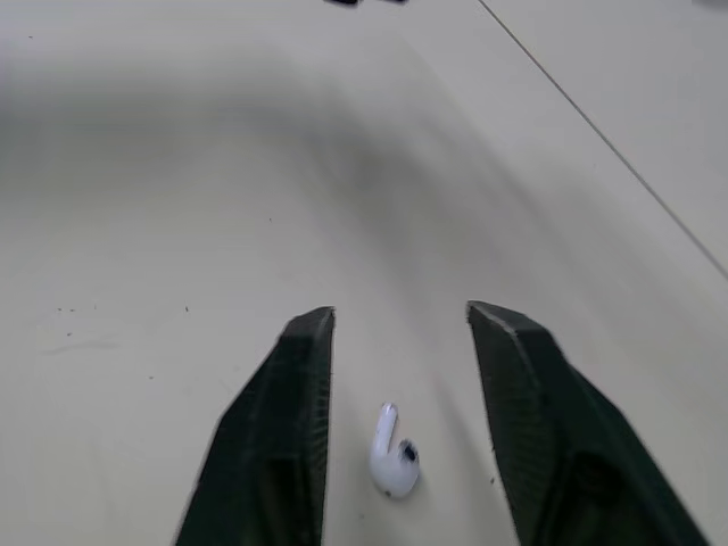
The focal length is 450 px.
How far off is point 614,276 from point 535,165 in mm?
78

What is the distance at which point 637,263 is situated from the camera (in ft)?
0.726

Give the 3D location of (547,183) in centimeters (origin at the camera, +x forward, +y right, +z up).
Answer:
(24.5, 10.1, 5.1)

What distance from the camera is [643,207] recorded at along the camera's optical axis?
0.812ft

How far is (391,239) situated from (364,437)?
0.297 ft

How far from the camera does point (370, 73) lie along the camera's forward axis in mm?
277

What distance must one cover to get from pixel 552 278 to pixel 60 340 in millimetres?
202

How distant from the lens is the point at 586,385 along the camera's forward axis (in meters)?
0.067

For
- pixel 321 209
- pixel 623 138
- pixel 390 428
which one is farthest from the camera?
pixel 623 138

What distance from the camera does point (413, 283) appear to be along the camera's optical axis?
189 mm

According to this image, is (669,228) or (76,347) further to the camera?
(669,228)

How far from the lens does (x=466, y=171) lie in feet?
0.783

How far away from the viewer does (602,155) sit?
0.270 meters

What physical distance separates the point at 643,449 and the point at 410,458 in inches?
3.52

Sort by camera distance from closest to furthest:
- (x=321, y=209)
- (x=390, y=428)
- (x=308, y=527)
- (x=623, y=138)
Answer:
(x=308, y=527) < (x=390, y=428) < (x=321, y=209) < (x=623, y=138)

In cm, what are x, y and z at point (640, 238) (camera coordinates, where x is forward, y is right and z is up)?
(23.3, 14.5, 1.9)

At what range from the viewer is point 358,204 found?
0.697 feet

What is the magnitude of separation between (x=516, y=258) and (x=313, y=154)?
113 mm

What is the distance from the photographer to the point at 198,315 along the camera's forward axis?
0.549 feet

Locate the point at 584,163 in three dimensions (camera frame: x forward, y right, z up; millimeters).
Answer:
(262, 130, 67)

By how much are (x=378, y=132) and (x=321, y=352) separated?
0.191 m

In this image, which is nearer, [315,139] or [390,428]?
[390,428]
